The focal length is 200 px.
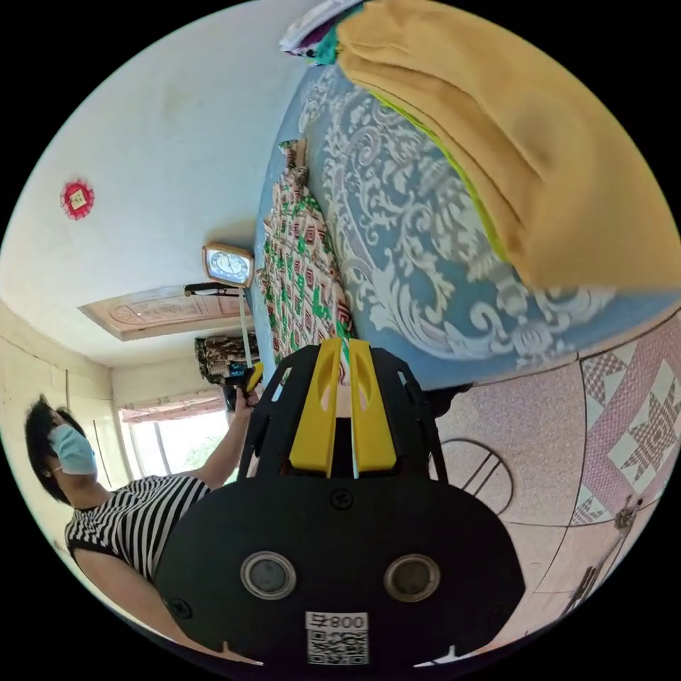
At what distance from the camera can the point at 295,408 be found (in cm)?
7.5

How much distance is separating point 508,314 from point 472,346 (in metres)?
0.04

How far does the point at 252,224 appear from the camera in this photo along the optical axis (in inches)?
35.07

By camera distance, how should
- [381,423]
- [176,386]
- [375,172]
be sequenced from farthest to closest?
[176,386] > [375,172] > [381,423]

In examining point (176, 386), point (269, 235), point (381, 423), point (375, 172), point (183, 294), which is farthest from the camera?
point (176, 386)

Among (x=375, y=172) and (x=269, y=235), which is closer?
(x=375, y=172)

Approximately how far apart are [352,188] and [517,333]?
232 mm

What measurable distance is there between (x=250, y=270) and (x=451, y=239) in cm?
121.3

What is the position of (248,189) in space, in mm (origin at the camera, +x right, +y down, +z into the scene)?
(-419, -709, 679)

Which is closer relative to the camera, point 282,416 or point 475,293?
point 282,416

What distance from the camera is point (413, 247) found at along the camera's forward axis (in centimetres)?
14.0

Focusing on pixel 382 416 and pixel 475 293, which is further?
pixel 475 293

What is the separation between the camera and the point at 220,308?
178.3 cm

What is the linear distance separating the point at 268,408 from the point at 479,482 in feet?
2.78

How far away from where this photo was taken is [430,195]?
115 millimetres

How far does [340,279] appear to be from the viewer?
248 millimetres

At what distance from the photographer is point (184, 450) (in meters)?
2.31

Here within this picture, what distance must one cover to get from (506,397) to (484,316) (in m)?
0.60

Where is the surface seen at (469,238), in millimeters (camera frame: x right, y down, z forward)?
(82, -68, 99)

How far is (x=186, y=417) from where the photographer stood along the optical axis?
230.9cm

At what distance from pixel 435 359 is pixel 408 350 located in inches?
1.03

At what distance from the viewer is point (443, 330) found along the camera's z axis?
0.13 metres

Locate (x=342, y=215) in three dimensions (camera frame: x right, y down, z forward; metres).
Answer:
(0.003, -0.169, 0.224)
